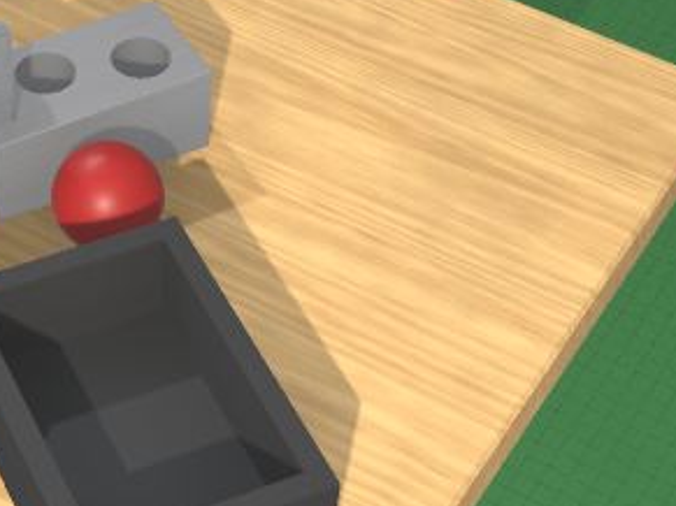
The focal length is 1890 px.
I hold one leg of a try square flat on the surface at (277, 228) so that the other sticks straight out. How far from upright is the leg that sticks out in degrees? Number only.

0

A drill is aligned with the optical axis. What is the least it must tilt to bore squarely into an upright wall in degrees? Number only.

47

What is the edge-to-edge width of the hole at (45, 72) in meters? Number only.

0.024

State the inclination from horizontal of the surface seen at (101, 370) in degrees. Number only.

0

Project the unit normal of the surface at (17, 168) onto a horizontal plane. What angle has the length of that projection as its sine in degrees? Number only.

90

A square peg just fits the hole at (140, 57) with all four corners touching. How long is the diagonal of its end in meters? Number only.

0.024

